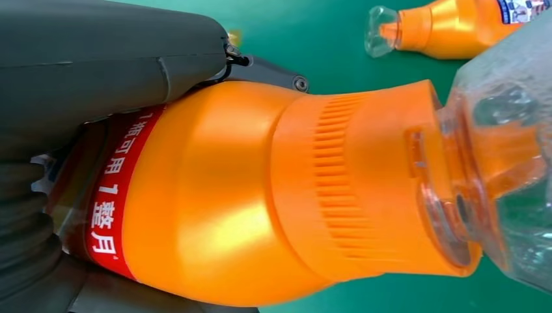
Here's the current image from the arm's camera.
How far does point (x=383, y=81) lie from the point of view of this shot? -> 33.0 cm
